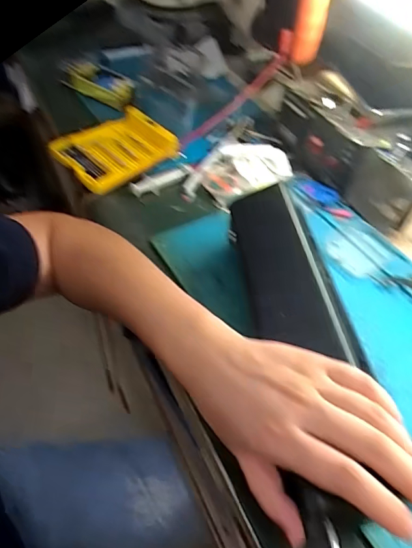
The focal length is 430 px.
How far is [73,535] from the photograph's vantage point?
515 millimetres

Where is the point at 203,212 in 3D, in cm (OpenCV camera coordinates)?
(-0.3, -7.6, 53.5)

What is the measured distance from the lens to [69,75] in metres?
0.676

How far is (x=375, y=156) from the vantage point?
0.485m

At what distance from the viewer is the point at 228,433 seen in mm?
285

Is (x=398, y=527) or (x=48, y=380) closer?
(x=398, y=527)

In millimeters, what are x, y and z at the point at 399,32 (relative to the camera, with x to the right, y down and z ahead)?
(248, -309, 556)

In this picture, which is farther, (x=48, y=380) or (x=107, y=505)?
(x=48, y=380)

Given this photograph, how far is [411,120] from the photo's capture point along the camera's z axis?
54.4cm

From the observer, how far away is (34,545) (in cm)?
50.8

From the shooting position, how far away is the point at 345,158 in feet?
1.755

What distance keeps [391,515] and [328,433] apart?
0.164 ft

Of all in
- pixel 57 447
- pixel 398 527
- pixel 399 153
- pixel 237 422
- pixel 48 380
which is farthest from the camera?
pixel 48 380

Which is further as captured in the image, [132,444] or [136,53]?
[136,53]

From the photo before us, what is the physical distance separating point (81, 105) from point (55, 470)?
1.747 feet

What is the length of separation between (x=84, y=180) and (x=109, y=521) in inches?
16.41

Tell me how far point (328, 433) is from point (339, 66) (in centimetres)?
53.5

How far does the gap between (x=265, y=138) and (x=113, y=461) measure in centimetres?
48.6

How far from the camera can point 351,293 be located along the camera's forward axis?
457 millimetres

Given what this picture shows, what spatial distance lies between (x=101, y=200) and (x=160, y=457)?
33.1cm

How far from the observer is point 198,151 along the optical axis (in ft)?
2.038

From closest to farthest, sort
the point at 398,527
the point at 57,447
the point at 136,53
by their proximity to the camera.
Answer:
the point at 398,527 < the point at 57,447 < the point at 136,53

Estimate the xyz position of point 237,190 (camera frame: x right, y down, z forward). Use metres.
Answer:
(0.040, -0.105, 0.546)
